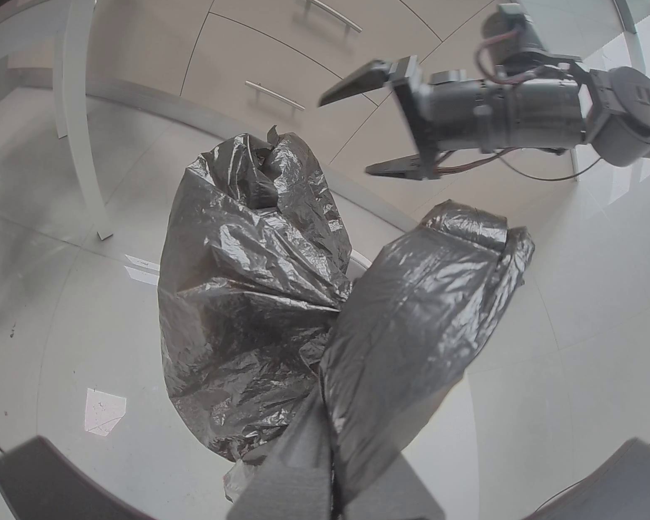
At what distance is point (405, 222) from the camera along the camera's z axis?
910mm

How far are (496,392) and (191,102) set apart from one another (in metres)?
1.422

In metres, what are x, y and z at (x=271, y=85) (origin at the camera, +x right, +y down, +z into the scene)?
(-0.129, -0.415, 0.427)

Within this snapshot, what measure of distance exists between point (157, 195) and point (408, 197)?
0.745 meters

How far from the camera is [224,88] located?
0.419 metres

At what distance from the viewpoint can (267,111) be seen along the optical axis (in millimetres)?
482

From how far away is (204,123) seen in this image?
538mm

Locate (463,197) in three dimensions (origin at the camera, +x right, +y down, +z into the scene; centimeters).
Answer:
(51.0, -23.8, 70.5)

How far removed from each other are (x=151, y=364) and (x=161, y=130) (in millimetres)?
598

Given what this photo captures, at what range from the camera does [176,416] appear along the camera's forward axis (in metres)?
0.242

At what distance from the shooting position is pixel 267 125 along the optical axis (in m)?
0.514

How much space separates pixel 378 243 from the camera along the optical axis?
2.608 ft

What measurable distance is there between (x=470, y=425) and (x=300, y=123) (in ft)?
4.029

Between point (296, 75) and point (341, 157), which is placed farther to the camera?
point (341, 157)

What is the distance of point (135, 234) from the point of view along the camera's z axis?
0.340 meters

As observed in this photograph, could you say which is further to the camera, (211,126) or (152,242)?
(211,126)

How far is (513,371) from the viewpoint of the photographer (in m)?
0.608

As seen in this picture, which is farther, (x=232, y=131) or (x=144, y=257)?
(x=232, y=131)

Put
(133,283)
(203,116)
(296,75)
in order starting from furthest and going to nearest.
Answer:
(203,116) → (296,75) → (133,283)

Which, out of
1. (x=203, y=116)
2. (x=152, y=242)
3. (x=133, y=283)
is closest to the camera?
(x=133, y=283)

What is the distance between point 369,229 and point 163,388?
759mm

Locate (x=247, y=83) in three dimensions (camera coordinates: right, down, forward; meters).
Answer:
(-0.177, -0.401, 0.398)

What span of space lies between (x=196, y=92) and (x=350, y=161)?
0.460m
